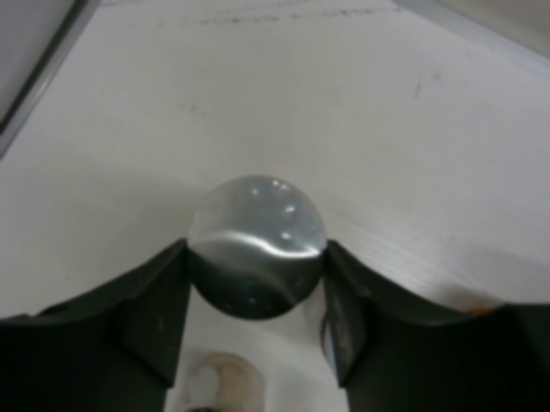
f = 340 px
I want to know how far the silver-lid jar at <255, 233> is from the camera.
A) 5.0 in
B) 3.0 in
A
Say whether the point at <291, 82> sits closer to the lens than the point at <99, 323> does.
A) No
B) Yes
A
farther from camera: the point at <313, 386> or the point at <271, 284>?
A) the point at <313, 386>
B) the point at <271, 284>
A
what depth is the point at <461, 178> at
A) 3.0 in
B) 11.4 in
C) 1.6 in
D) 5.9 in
B
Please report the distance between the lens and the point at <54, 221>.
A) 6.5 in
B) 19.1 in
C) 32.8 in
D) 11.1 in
D
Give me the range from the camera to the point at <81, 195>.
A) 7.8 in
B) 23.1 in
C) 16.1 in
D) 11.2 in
D
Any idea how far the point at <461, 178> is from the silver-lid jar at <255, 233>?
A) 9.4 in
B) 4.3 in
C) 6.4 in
A
